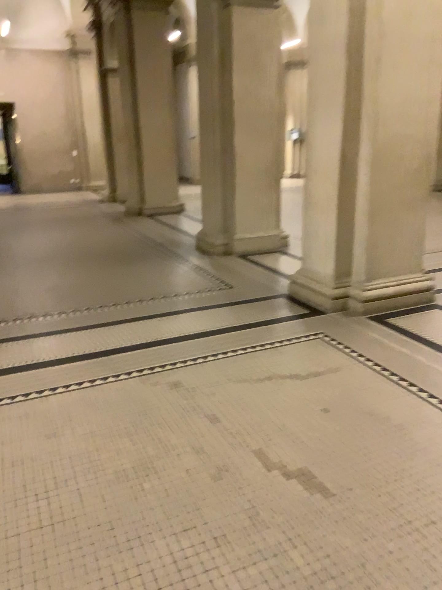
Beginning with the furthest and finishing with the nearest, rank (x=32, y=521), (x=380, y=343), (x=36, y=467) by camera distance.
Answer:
1. (x=380, y=343)
2. (x=36, y=467)
3. (x=32, y=521)

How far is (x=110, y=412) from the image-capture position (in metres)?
2.82

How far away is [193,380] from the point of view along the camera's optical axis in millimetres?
3189

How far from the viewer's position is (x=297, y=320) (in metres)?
4.18

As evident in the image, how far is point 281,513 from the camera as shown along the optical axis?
80.2 inches

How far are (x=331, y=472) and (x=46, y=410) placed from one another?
1.64 metres

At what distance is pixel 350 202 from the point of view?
4.18 m

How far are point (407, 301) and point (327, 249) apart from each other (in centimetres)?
86

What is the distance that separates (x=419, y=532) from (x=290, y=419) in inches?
35.8

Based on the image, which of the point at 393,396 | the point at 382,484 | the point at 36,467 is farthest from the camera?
the point at 393,396

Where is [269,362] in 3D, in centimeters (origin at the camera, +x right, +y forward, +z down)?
(34, 343, 51)

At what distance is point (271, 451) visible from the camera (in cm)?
244

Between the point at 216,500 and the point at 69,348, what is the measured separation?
6.57ft

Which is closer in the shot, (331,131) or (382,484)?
(382,484)

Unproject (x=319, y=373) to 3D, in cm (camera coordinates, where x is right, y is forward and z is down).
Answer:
(66, 324, 56)

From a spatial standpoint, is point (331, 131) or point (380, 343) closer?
point (380, 343)

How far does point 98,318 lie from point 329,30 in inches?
122

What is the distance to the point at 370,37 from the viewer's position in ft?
12.4

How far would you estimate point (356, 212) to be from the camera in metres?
4.12

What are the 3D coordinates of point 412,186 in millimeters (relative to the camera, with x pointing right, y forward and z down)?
(1631, 4180, -864)

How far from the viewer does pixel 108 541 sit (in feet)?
6.27

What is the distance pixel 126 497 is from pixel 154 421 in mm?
602

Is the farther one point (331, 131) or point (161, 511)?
point (331, 131)
